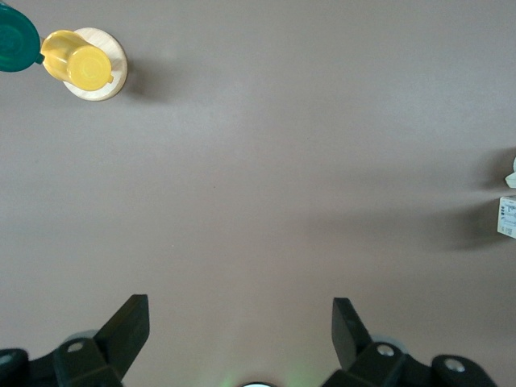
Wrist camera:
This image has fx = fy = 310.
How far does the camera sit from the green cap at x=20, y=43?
391 mm.
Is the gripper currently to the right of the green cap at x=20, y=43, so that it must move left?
Yes.
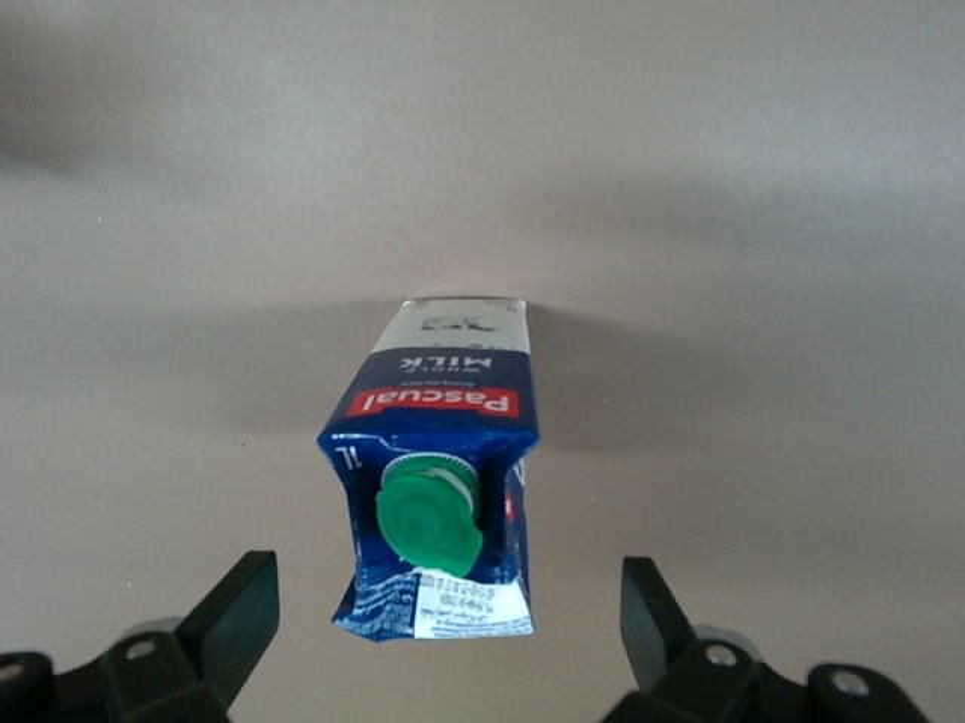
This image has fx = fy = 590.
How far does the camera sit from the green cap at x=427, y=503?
168 mm.
